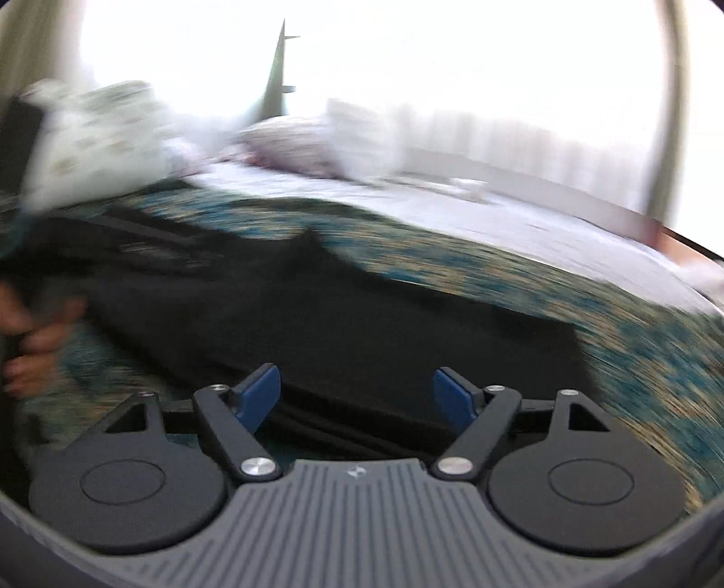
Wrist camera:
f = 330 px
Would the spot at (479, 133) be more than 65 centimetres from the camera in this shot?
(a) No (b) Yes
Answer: (b) Yes
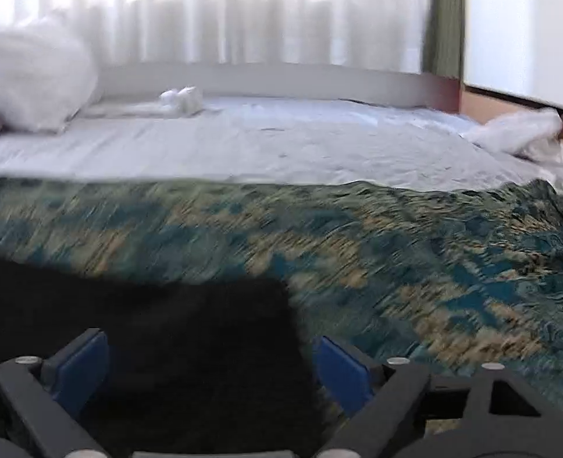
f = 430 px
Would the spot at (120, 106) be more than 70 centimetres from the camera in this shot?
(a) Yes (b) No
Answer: (a) Yes
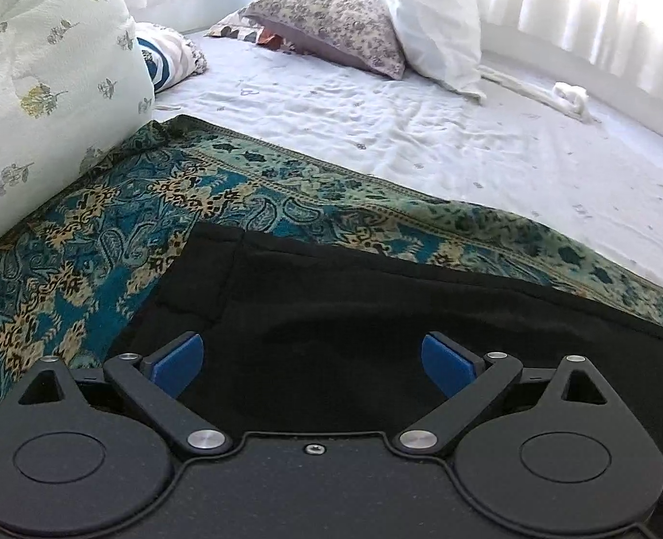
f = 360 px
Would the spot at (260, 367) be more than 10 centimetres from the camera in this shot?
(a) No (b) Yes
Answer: (b) Yes
